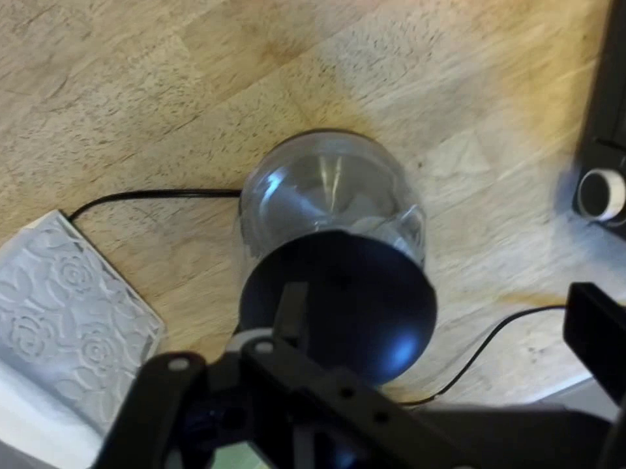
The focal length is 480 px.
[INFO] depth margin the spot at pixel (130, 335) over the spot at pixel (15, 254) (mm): 69
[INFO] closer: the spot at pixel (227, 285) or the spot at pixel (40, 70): spot at pixel (40, 70)
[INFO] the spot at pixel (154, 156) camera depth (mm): 441
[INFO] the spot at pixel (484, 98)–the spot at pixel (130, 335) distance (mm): 387
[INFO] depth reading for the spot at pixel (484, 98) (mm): 414
